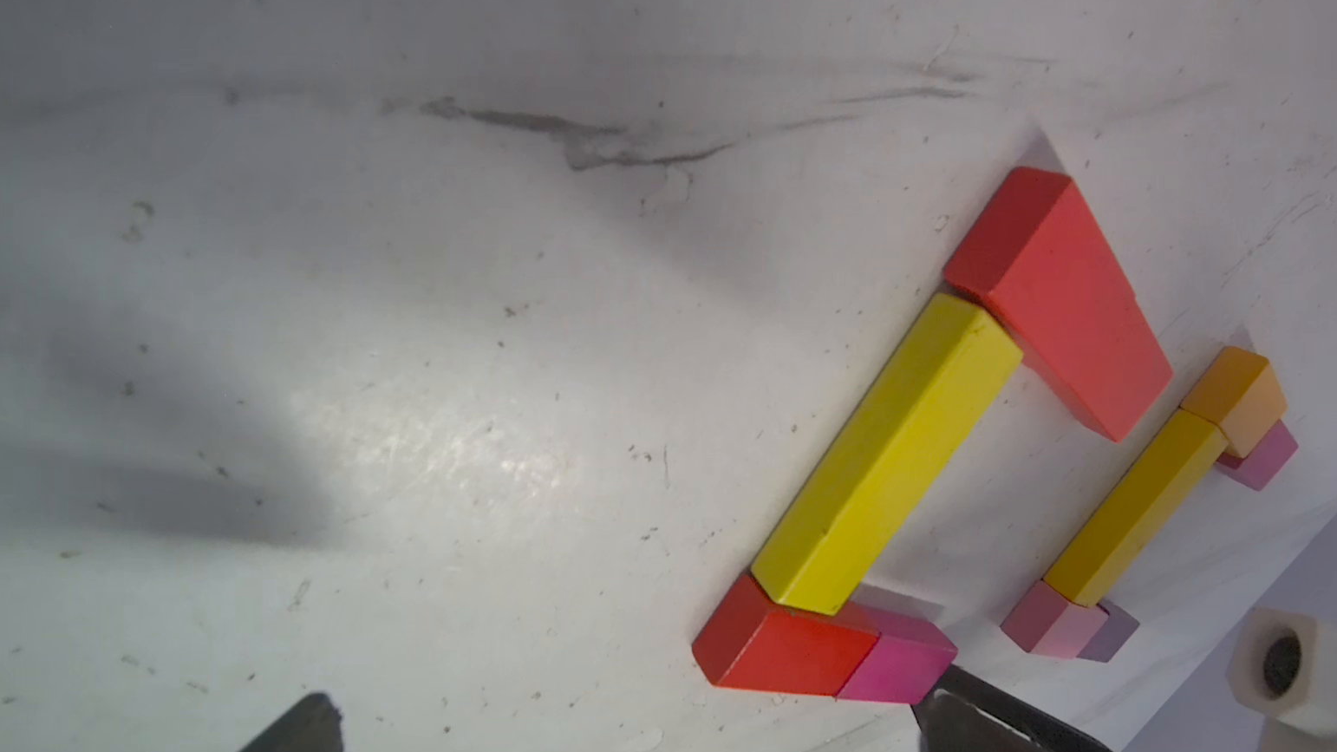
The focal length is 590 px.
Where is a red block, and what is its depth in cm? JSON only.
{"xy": [1035, 264], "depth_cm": 14.2}
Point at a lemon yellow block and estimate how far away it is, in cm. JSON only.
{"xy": [942, 376], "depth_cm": 14.7}
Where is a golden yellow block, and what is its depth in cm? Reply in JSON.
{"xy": [1237, 398], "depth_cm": 23.9}
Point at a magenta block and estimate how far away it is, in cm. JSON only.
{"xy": [1249, 471], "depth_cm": 28.8}
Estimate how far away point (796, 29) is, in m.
0.107
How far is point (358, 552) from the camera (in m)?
0.117
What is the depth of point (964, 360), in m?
0.148
